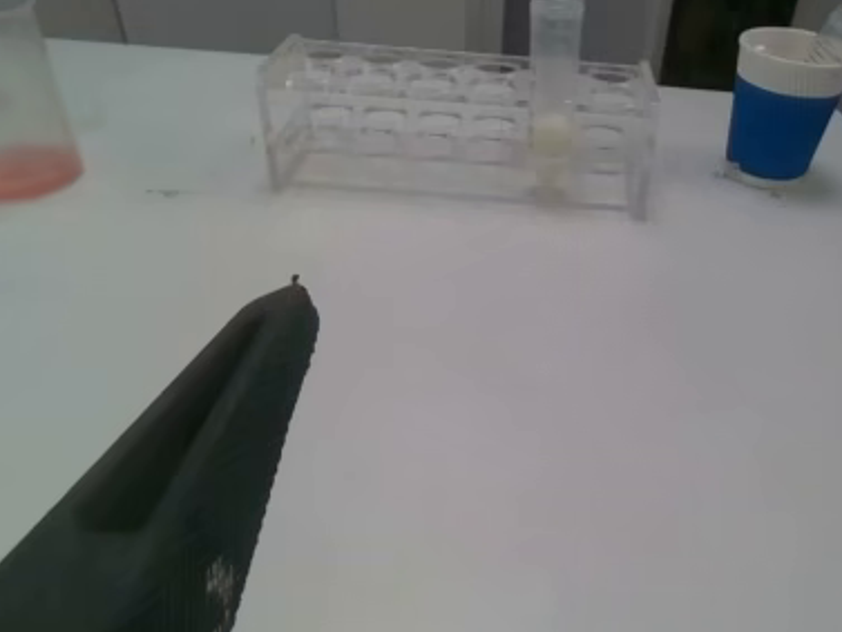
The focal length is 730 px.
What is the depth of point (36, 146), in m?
0.424
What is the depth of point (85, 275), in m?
0.376
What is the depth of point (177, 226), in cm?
41.9
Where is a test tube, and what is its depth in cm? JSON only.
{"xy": [559, 7], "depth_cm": 40.5}
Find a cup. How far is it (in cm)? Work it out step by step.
Position in the image: (787, 85)
Edge pixels: (783, 180), (801, 29)
Size in the image = sqrt((801 - 783)**2 + (180 - 29)**2) = 152 px
Actual size ~ 10.2 cm
Depth = focal length * actual size / size in the image = 730 * 10.2 / 152 = 49.0 cm
